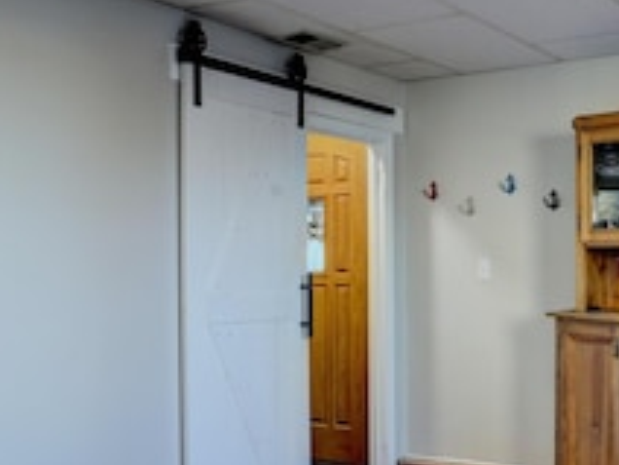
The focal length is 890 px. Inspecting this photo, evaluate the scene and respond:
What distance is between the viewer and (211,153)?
406 centimetres

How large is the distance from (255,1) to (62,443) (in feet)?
6.13

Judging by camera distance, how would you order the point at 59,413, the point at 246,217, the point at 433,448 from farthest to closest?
1. the point at 433,448
2. the point at 246,217
3. the point at 59,413

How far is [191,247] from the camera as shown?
3.92 m

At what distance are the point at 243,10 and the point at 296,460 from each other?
2067 millimetres

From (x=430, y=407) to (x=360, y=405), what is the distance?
597mm

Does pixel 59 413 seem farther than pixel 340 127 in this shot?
No

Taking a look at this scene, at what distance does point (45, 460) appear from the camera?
3.37 m

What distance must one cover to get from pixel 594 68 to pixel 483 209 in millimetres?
940

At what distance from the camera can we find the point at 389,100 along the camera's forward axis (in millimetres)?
5132

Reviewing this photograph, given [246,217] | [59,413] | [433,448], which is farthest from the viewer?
[433,448]

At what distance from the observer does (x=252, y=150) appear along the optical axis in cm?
424

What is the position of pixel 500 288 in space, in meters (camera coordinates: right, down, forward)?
(1.05, 0.30, 4.75)

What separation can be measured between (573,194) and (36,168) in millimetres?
2534

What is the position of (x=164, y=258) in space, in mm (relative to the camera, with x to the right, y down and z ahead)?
(-566, 125, 3857)

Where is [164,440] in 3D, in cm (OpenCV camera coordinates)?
(-58, 87, 379)

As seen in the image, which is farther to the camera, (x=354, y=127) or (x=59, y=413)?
(x=354, y=127)

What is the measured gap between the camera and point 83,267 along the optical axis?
11.7 ft

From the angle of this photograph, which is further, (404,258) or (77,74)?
(404,258)

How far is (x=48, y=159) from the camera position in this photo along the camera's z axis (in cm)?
348

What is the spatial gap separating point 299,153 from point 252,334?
92cm

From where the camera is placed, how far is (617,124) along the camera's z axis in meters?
3.94

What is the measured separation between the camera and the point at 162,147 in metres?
3.88
